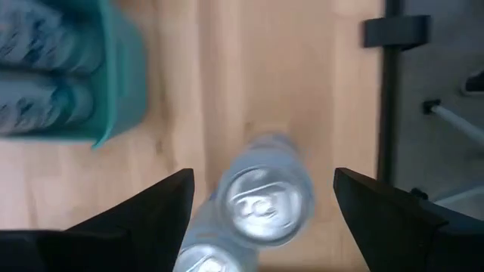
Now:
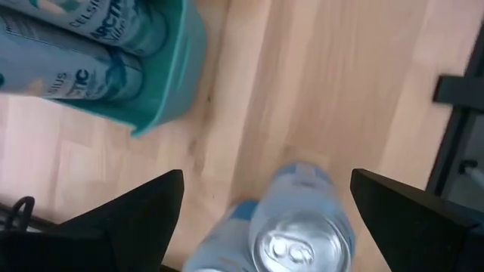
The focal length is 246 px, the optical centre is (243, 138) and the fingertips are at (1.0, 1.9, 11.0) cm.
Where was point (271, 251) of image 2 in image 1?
[238, 213]
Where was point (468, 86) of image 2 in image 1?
[390, 25]
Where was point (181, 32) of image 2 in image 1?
[111, 39]
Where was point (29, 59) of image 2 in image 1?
out of view
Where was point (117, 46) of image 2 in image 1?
[55, 69]
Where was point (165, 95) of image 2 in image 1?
[113, 104]
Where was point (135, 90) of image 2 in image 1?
[89, 109]
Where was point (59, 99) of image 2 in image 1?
[10, 133]
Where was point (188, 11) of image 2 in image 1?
[114, 18]
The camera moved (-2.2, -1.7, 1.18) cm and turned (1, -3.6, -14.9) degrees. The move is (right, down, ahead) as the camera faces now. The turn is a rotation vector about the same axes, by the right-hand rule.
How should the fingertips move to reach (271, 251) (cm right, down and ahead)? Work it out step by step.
Match in image 1: (238, 213)
Lens distortion: small
With the camera's turn undone = (238, 213) rotated by (-1, 3.6, 14.9) degrees = (234, 216)
Disparity in x = 234 - 271 = -37 px
Pixels from centre = 234 - 243 = -9 px
Depth = (focal length × move right - pixels from centre × move ahead) / disparity = (246 × (-2.2) - (-9) × 1.18) / (-37) = (-541.2 - (-10.62)) / (-37) = -530.58 / (-37) = 14.3 cm
Right of the camera = (x - centre x) × depth / focal length = (271 - 243) × 14.3 / 246 = 1.6 cm
Down from the camera = (y - centre y) × depth / focal length = (251 - 138) × 14.3 / 246 = 6.6 cm
Offset = (right, down, depth) - fingertips = (1.6, 6.6, 14.3) - (1.0, 1.9, 11.0) = (0.6, 4.7, 3.3) cm
Between the fingers? no
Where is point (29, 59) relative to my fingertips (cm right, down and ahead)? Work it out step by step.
Match in image 1: out of view, so can't triangulate
Estimated depth ≈ 15.6 cm
Right of the camera ≈ -13.8 cm
Down from the camera ≈ -5.1 cm
Offset = (right, down, depth) - fingertips = (-13.8, -5.1, 15.6) - (1.0, 1.9, 11.0) = (-14.8, -7.0, 4.6) cm
Between the fingers? no
